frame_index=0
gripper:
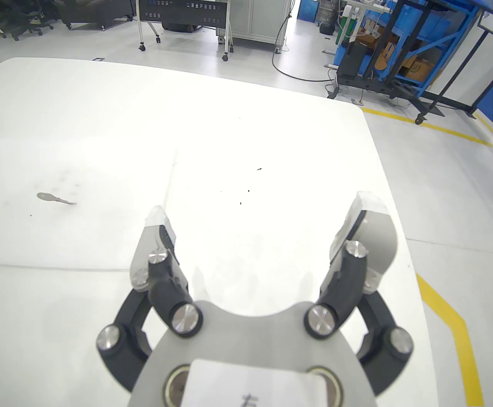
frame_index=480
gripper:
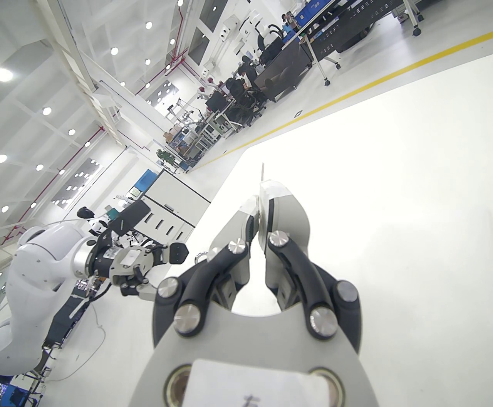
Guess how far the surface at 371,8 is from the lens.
1836 mm

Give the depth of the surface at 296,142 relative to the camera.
473 mm

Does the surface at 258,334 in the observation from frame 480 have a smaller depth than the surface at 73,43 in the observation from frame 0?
Yep

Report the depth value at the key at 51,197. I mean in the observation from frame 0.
213 mm

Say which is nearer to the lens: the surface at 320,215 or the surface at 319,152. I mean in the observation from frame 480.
The surface at 320,215

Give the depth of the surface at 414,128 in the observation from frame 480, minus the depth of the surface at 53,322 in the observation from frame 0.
76 mm

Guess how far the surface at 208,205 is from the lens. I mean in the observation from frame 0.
236 mm

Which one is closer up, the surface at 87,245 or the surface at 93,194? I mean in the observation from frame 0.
The surface at 87,245

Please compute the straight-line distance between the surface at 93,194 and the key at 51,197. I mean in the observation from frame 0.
48 mm

